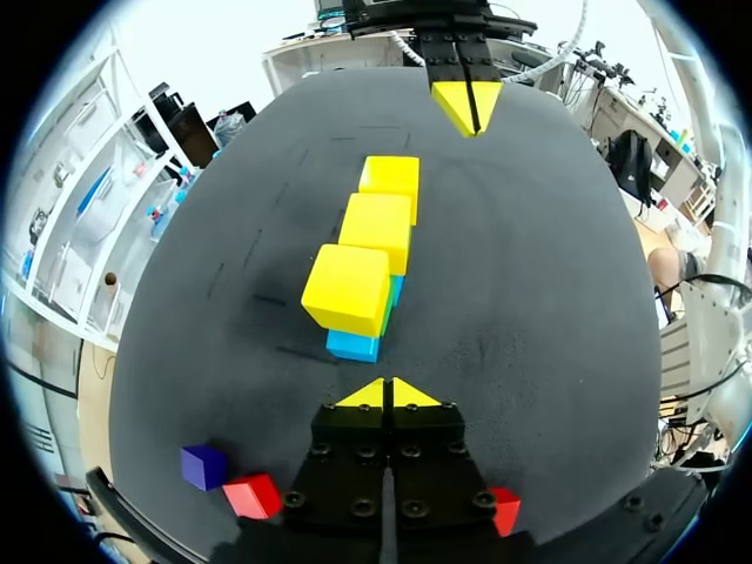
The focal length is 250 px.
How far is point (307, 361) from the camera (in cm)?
17.2
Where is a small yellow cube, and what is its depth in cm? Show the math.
Position in the image: (377, 217)
Opposite edges: (341, 231), (409, 235)
Span in the image = √((409 − 341)² + (235 − 231)²) = 68 px
Real span ≈ 3.1 cm
Depth = focal length × real span ÷ span in the image = 250 × 3.1 ÷ 68 = 11.4 cm
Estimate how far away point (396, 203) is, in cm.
11.3
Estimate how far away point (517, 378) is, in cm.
15.5
